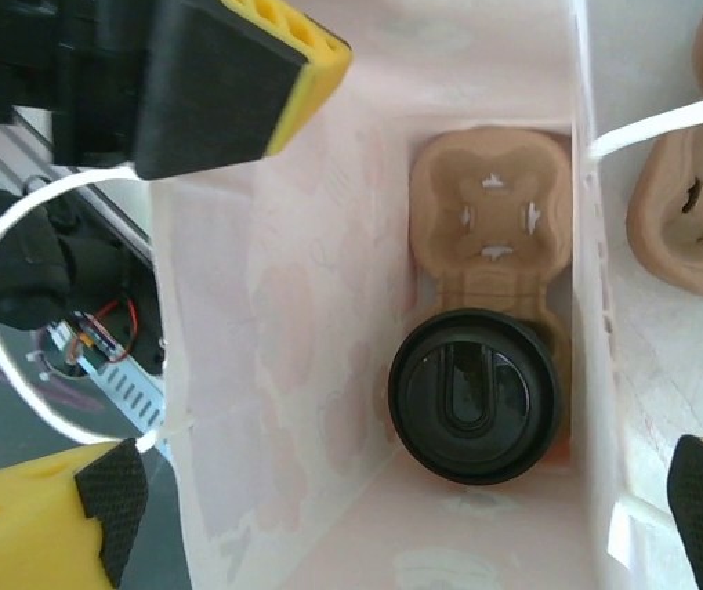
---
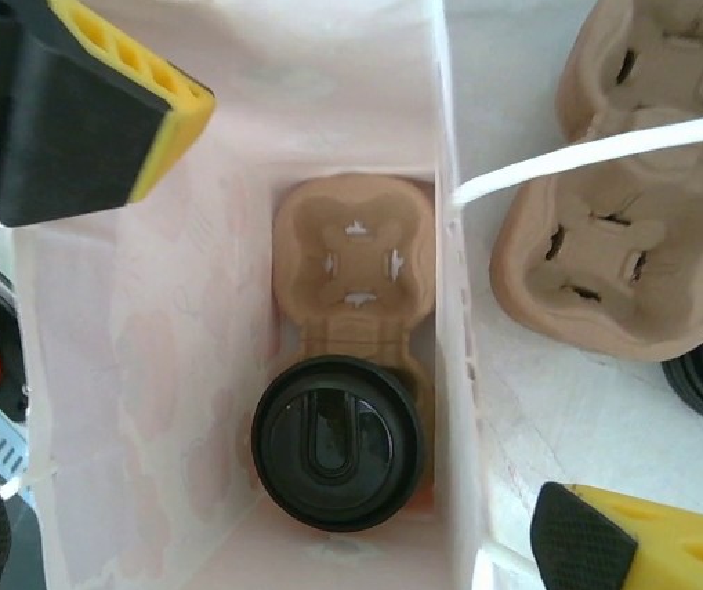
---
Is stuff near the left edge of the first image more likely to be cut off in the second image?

yes

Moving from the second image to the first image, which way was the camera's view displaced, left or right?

left

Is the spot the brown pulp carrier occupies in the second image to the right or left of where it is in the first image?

left

